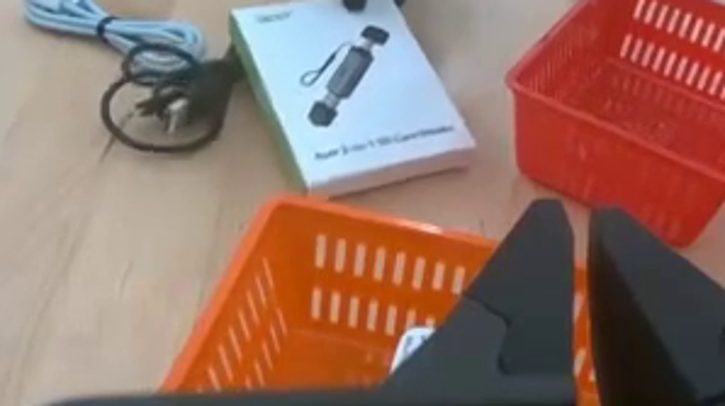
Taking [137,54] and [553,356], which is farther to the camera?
[137,54]

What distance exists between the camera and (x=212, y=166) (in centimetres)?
37.9

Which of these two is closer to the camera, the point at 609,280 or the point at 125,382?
the point at 609,280

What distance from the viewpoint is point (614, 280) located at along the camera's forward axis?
0.08 meters

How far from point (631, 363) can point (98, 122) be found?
352 millimetres

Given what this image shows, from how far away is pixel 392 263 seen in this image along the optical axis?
288mm

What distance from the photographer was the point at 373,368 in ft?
0.99

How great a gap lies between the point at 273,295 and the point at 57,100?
178 mm

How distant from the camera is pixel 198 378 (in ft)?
0.80

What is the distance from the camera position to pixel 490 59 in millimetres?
457

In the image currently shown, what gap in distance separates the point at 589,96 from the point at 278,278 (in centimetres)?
22.7

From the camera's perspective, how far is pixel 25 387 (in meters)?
0.30

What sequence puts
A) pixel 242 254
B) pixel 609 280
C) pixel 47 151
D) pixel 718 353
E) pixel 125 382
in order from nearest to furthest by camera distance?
pixel 718 353
pixel 609 280
pixel 242 254
pixel 125 382
pixel 47 151

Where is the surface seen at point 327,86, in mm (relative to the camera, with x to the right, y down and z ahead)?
(-16, -56, 390)

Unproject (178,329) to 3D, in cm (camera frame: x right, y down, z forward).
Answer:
(-6.5, 4.6, 31.6)

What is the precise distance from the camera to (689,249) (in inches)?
14.06

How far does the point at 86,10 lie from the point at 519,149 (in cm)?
23.6

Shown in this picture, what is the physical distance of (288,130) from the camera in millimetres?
374

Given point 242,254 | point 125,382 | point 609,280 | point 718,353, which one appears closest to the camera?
point 718,353

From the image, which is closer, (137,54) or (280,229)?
(280,229)

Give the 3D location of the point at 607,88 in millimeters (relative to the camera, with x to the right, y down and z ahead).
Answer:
(140, -65, 439)

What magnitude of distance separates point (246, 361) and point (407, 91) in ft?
0.56

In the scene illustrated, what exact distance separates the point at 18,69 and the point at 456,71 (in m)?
0.22
